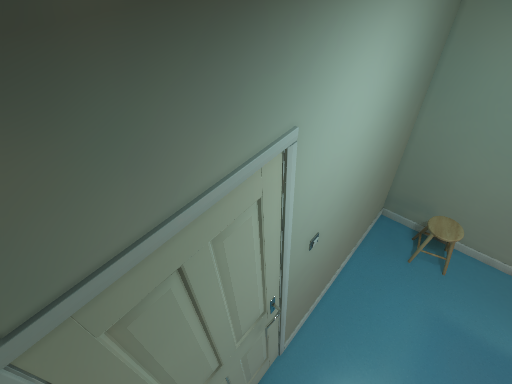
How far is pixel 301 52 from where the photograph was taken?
0.75 metres

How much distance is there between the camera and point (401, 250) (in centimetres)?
292.2

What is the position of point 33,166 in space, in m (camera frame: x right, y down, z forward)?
(-0.303, -0.035, 0.385)

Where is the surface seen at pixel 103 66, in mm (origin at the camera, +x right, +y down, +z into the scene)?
(-215, -177, 399)

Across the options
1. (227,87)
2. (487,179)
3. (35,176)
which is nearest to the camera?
(35,176)

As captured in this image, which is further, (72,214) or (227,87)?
(227,87)

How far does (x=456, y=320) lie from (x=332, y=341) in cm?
108.1

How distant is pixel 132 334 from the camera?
719mm

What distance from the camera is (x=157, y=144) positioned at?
0.52 meters

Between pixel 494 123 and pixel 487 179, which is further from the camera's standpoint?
pixel 487 179

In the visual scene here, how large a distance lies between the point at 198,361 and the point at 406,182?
2591 mm

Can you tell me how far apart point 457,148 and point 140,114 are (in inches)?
106.00

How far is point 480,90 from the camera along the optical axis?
206.5 centimetres

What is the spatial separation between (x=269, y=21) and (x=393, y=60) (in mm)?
991

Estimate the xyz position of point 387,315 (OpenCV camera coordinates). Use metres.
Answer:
(1.139, 1.070, 2.454)

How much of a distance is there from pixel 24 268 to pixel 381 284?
2808mm

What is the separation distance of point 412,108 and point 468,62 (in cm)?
45.9

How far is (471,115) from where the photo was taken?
2.19 metres

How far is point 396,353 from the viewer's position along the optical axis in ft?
7.34

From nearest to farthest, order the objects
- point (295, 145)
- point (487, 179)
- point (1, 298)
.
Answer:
point (1, 298), point (295, 145), point (487, 179)

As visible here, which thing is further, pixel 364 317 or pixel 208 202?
pixel 364 317

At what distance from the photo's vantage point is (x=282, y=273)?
1406 mm

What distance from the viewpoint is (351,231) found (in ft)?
7.84
